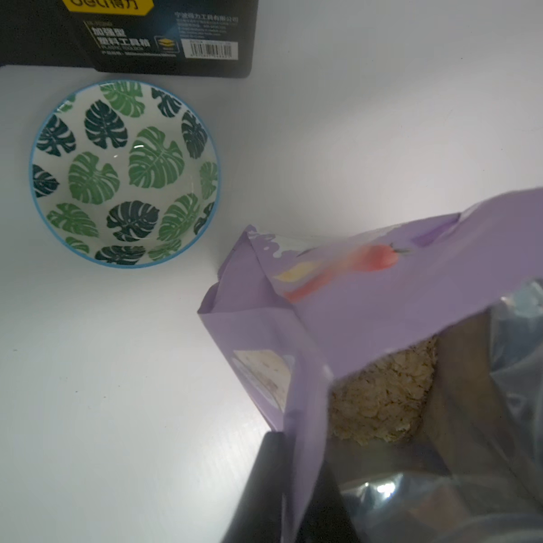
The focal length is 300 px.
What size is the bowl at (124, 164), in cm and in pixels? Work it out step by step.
Physical size ≈ 12.3 cm
Edges: (117, 79), (132, 267)
Size in pixels = √((132 − 117)² + (267 − 79)²) = 189 px
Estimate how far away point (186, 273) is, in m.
0.264
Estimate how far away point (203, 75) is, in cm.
27.3
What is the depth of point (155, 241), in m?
0.245
